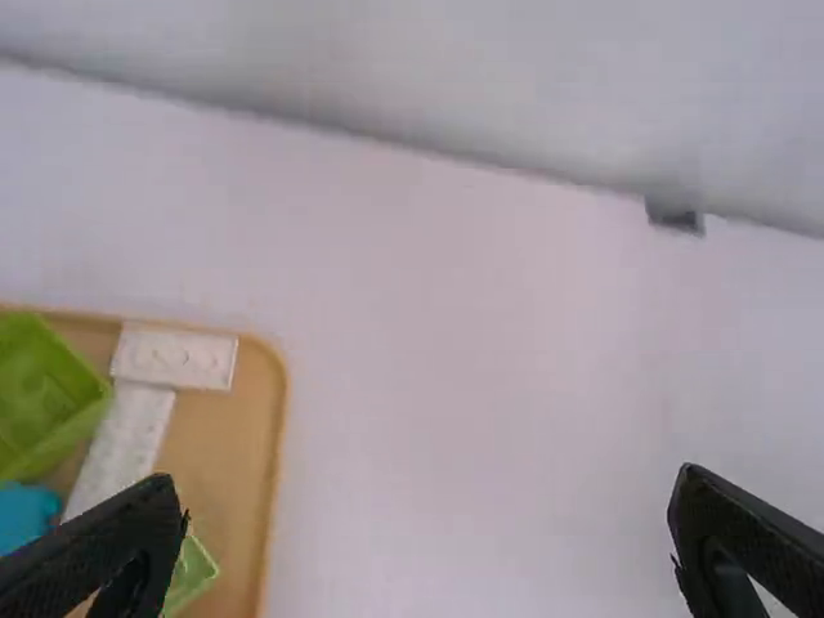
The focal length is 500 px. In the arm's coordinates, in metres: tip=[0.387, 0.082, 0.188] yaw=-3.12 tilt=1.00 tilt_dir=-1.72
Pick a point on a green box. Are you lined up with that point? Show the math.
Green box: pixel (56, 398)
Spot straight below the gripper: (324, 567)
Gap right in the image ~ -0.146 m
Gap up in the image ~ 0.072 m
Image right, in the arm's axes = (cos(yaw), sin(yaw)) = (cos(-3.12), sin(-3.12)) = (-1.000, -0.022)
Image up, in the arm's axes = (-sin(yaw), cos(yaw)) = (0.022, -1.000)
Move = gap right * image right + gap up * image up = -0.146 * (-1.000, -0.022) + 0.072 * (0.022, -1.000) = (0.148, -0.069) m
Target = tip + move = (0.387, 0.082) + (0.148, -0.069) = (0.535, 0.013) m
Distance to move = sqrt(0.148**2 + (-0.069)**2) = 0.163 m
Lined up (within 0.02 m)? 0.163 >= 0.02, so no
